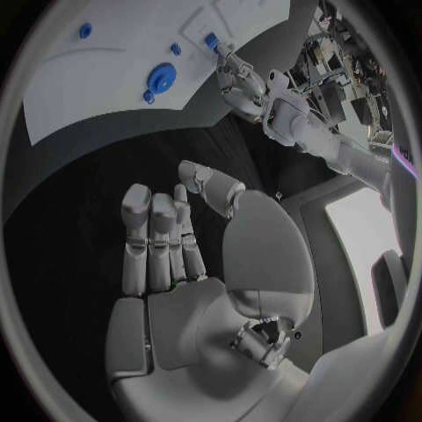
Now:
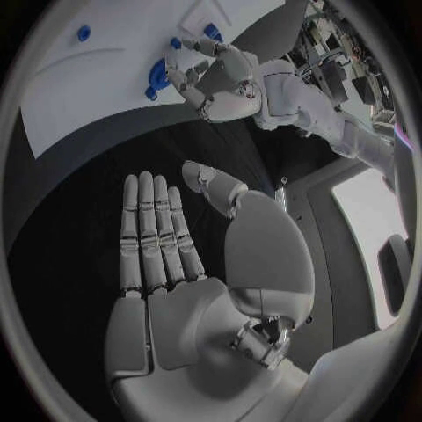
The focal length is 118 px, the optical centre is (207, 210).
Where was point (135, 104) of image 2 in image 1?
[132, 105]
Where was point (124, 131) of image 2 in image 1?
[120, 130]
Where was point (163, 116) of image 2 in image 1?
[160, 120]
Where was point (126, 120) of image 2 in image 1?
[122, 120]
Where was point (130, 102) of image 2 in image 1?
[128, 103]
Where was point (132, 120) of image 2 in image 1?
[129, 120]
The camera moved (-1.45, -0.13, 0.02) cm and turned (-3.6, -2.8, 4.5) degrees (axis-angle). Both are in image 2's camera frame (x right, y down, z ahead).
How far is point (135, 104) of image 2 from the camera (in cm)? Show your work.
Match in image 1: (132, 105)
Lens distortion: too large to triangulate
Depth ≈ 18.2 cm
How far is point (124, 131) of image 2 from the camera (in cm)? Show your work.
Match in image 1: (120, 130)
Lens distortion: too large to triangulate
Depth ≈ 22.1 cm
